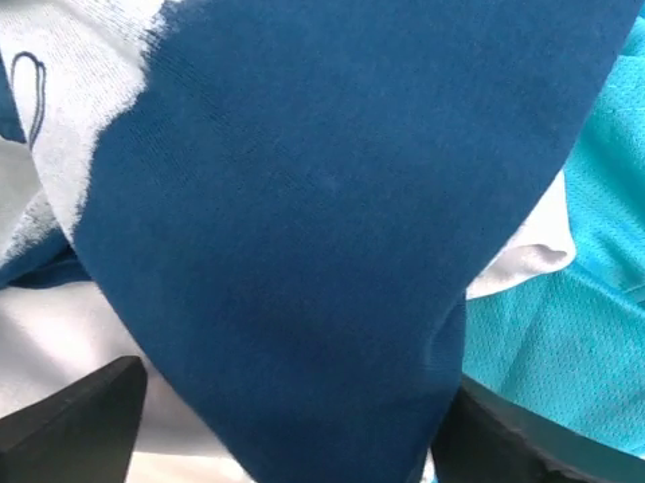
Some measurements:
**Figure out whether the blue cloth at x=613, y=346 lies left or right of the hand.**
right

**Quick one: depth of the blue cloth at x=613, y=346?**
~0.137 m

